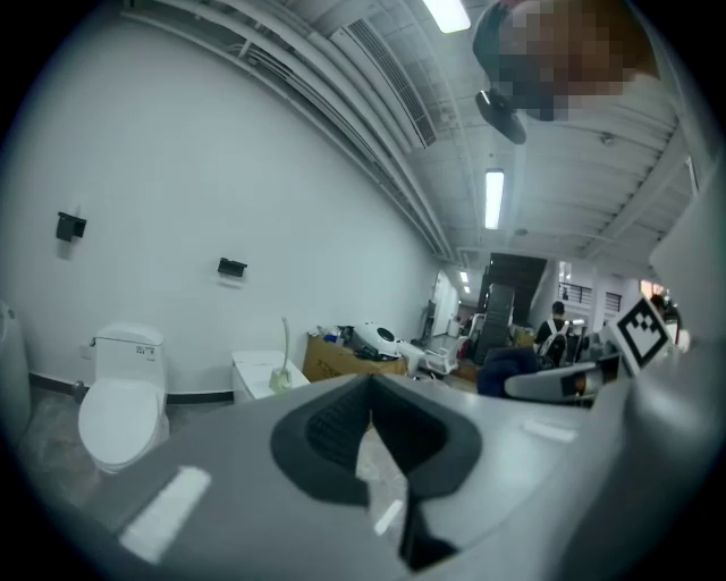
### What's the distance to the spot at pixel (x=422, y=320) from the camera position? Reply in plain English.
Its depth is about 438 cm.

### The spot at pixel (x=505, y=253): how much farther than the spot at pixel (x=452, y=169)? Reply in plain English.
Estimated 128 cm.

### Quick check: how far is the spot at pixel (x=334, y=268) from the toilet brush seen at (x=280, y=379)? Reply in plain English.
Close to 121 cm.

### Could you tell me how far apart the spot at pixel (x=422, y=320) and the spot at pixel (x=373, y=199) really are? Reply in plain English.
Estimated: 334 cm.

